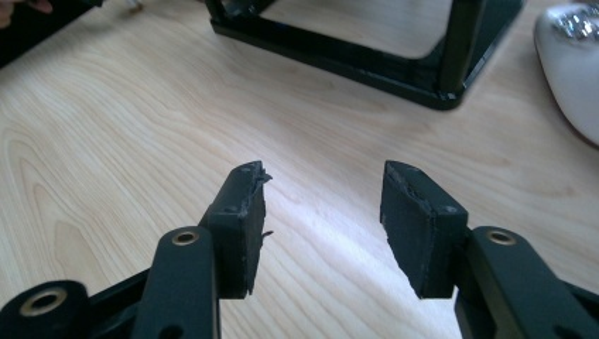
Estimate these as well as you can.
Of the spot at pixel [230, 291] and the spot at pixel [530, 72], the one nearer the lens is the spot at pixel [230, 291].
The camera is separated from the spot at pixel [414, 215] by 7.9 centimetres.
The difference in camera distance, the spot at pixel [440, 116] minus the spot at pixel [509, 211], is 4.4 centimetres.
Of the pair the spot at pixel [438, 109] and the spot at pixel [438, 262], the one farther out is the spot at pixel [438, 109].
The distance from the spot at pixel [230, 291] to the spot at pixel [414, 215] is 5.0 centimetres.
